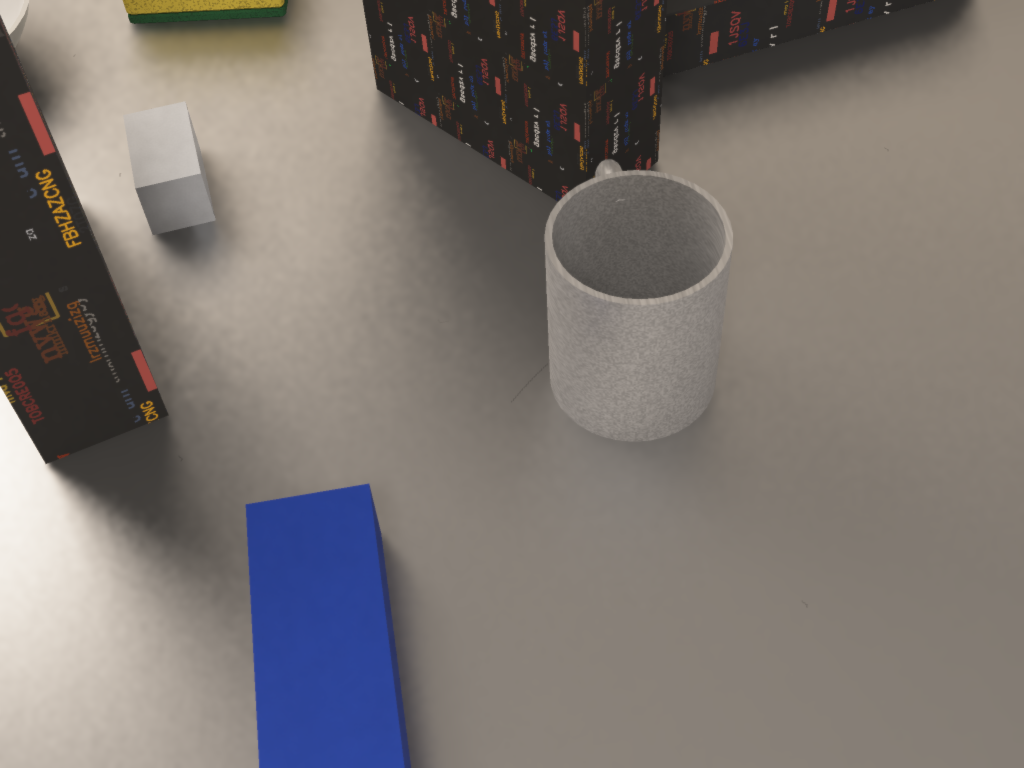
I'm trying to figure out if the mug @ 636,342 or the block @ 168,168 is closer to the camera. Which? mug
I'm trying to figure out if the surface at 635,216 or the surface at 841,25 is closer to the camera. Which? surface at 635,216
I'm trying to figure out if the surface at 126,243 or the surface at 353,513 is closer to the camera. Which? surface at 353,513
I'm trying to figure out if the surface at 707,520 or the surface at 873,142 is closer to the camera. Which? surface at 707,520
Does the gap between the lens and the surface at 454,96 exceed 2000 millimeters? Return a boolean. False
